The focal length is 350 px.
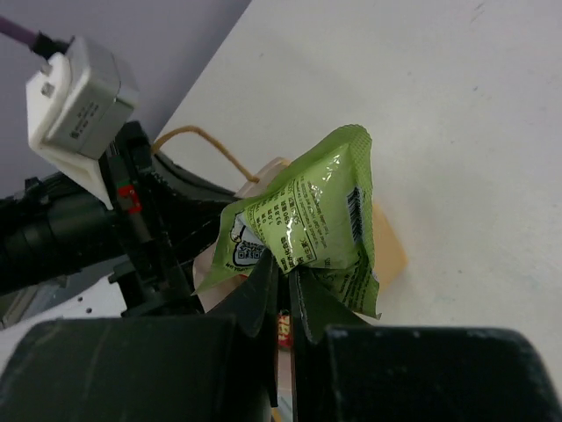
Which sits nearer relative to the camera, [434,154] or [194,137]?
[434,154]

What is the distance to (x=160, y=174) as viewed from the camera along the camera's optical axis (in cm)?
20.7

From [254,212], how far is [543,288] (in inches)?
13.85

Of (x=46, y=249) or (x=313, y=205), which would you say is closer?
(x=313, y=205)

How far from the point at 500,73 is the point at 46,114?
1.385 ft

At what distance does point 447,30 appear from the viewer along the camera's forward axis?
0.403 meters

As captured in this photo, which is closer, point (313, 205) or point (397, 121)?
point (313, 205)

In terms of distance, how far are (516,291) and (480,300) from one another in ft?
0.115

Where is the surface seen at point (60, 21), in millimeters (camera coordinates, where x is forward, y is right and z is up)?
(419, -280, 239)

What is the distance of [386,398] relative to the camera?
2.9 centimetres

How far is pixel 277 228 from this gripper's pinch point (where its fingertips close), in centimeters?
3.3

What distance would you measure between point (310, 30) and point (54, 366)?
0.533 metres

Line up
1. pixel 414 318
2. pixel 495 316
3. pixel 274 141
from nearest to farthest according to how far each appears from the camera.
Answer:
pixel 495 316 → pixel 414 318 → pixel 274 141

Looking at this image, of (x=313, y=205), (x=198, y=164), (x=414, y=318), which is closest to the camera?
(x=313, y=205)

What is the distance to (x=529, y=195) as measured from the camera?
1.161ft

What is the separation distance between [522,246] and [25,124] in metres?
0.637

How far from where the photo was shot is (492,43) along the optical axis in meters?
0.381

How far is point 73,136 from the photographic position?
15.4cm

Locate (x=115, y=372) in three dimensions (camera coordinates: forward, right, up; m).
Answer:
(0.031, -0.015, -0.014)

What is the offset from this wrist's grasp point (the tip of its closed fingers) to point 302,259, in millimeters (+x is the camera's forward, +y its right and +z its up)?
(-32, 6, 3)

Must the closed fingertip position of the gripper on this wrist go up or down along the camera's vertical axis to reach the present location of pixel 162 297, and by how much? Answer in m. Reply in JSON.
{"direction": "down", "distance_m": 0.073}

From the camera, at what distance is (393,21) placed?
1.416 ft

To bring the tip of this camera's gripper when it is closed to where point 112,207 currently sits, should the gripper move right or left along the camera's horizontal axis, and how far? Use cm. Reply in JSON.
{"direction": "left", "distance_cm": 9.5}

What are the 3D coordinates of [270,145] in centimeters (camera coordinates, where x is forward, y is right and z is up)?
(49.7, -2.5, 10.2)

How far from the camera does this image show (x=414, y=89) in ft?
1.358

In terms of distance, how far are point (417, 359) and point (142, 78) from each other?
2.005 feet

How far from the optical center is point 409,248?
1.319 feet
